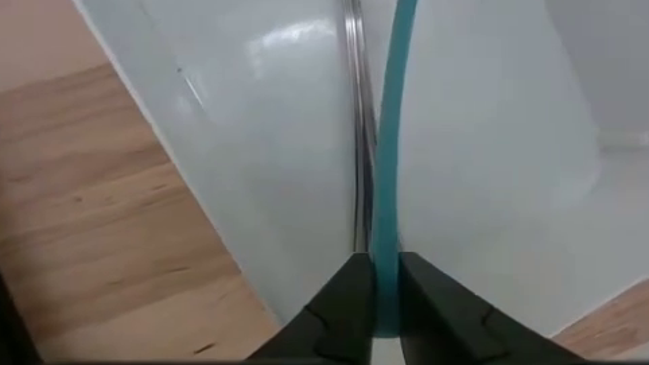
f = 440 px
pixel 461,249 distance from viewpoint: 16 cm
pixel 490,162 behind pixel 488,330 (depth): 10 cm
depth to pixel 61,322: 15 cm
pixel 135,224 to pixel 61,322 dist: 4 cm
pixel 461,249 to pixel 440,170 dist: 3 cm
